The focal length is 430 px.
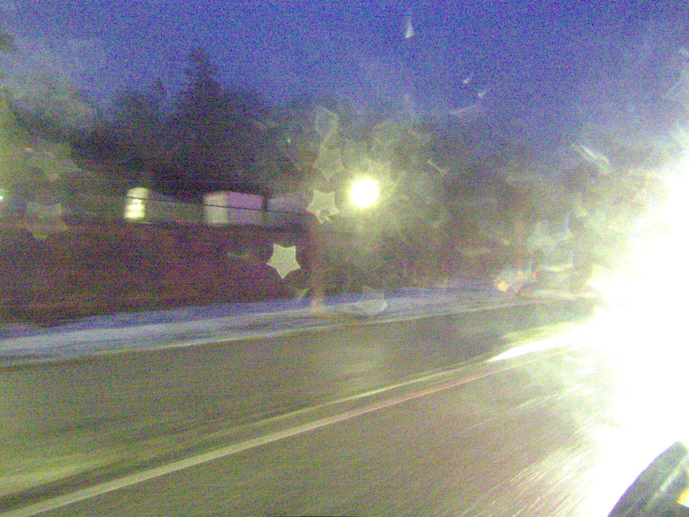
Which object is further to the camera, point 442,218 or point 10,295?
point 442,218

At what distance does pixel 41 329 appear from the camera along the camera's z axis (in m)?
9.13

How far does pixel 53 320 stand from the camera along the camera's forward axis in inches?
437

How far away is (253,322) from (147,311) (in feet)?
16.7

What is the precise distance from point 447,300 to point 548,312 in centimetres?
624

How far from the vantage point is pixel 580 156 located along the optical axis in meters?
26.8

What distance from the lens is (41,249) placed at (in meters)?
13.7

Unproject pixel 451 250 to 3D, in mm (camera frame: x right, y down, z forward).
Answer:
(7734, -603, 31688)

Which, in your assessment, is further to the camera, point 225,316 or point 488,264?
point 488,264

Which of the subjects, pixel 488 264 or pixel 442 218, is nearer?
pixel 488 264

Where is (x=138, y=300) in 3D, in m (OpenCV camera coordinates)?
(-8.08, 1.59, 16.29)

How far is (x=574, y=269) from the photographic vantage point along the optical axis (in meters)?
31.8

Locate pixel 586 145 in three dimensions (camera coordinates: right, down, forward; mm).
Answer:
(14426, -6474, 26489)

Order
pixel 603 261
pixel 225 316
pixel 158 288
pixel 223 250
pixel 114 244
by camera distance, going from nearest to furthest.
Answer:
pixel 225 316, pixel 114 244, pixel 158 288, pixel 223 250, pixel 603 261

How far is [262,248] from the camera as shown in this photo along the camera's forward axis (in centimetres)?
2247

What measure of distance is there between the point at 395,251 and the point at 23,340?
24.2 m

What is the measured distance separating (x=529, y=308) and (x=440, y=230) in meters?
21.7

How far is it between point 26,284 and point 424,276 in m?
22.1

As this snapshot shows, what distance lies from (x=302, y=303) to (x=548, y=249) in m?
24.6

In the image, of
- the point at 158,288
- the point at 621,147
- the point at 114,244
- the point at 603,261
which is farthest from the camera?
the point at 603,261

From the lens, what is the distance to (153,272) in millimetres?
17088

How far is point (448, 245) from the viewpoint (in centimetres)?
3217

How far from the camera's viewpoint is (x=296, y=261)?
81.0ft
